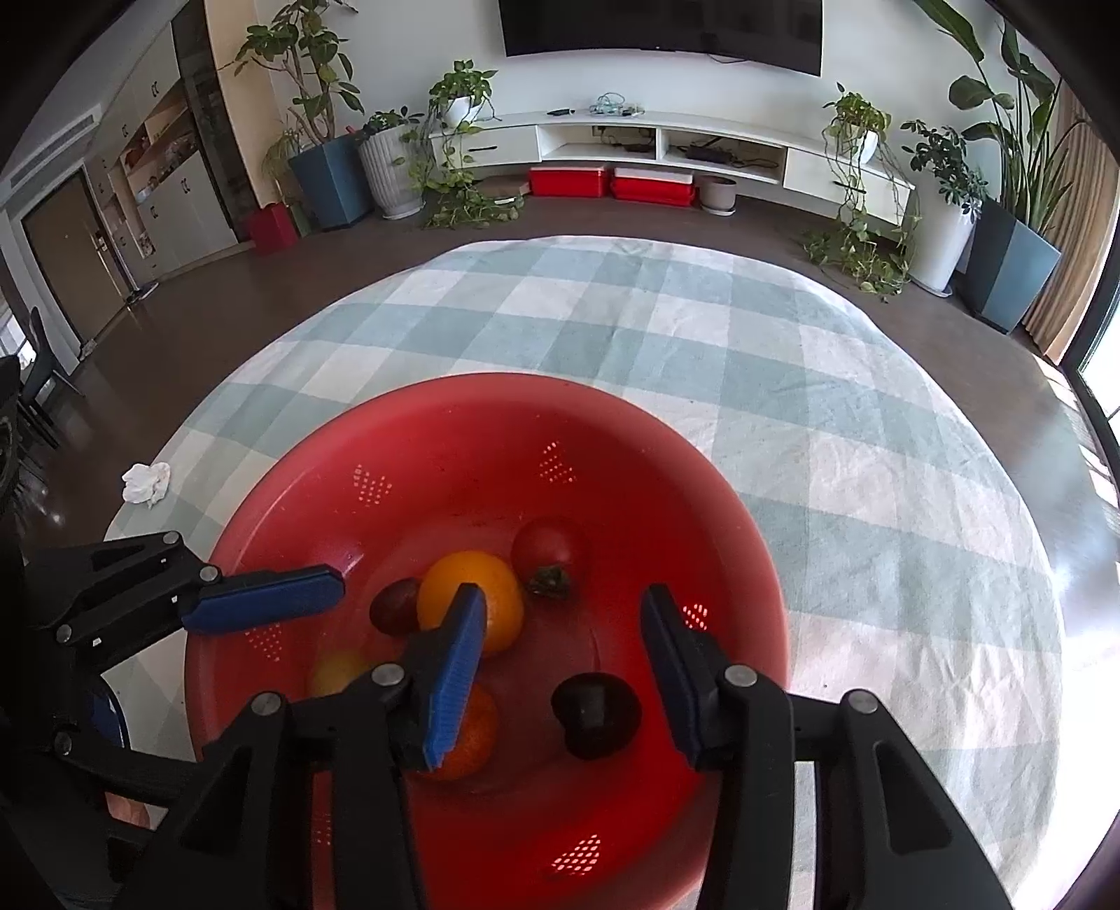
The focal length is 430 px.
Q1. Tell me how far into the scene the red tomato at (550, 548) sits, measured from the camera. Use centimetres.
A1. 15.1 cm.

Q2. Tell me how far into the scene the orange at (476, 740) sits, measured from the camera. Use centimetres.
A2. 11.8 cm.

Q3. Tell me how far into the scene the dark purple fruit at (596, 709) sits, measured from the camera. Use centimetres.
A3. 12.2 cm.

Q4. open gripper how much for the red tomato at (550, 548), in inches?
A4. 1.1 in.

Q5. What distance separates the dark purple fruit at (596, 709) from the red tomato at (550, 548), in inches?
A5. 2.3 in.

